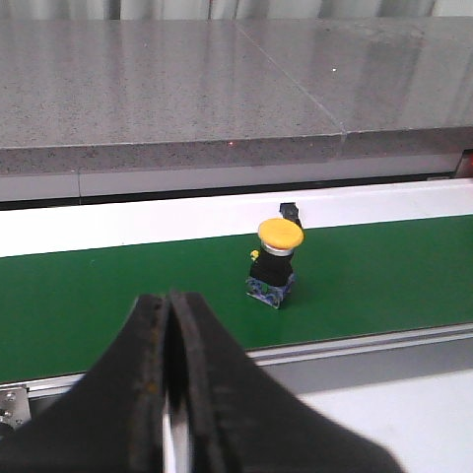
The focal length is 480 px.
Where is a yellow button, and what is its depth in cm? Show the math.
Pixel: (280, 234)
Edges: (258, 233), (303, 233)
Size in the image = 303 − 258 = 45 px
True size ≈ 3.6 cm
Distance from the camera = focal length × true size / size in the image = 480 × 3.6 / 45 = 38.4 cm
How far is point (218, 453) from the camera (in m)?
0.062
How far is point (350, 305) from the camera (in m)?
0.435
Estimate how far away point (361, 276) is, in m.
0.468
